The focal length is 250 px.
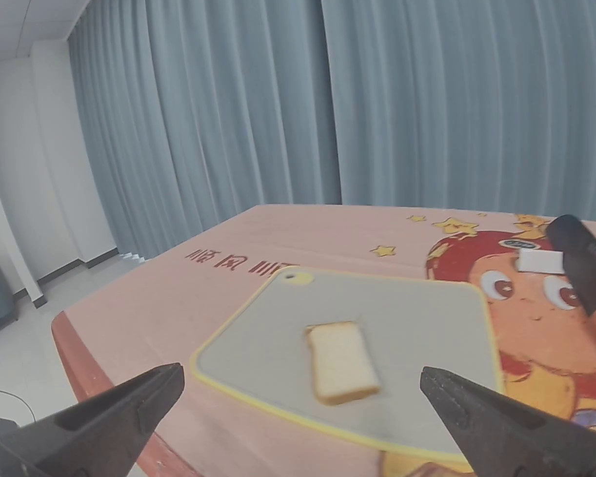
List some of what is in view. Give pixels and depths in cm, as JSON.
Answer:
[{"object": "bread", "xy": [340, 362], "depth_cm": 18.3}]

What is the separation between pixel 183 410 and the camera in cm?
16.4

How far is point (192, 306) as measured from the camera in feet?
0.984

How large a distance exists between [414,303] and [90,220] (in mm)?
3445

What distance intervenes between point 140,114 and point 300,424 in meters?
2.160

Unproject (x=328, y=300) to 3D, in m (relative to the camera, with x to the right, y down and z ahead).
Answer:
(0.033, 0.068, 0.271)

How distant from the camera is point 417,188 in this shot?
3.195ft

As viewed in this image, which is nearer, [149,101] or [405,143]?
[405,143]

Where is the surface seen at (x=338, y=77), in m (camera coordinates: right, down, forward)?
(0.154, -0.632, 0.891)

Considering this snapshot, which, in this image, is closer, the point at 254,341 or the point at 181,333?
the point at 254,341

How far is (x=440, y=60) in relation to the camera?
705 mm

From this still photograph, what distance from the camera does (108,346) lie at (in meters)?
0.240

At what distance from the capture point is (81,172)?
7.599 feet

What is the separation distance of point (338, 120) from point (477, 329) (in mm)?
945

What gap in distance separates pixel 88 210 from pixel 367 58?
319.3 cm

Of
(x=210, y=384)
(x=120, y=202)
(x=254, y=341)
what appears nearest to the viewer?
(x=210, y=384)

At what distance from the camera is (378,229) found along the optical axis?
44.2 cm

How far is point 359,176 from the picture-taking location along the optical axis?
1.034 metres
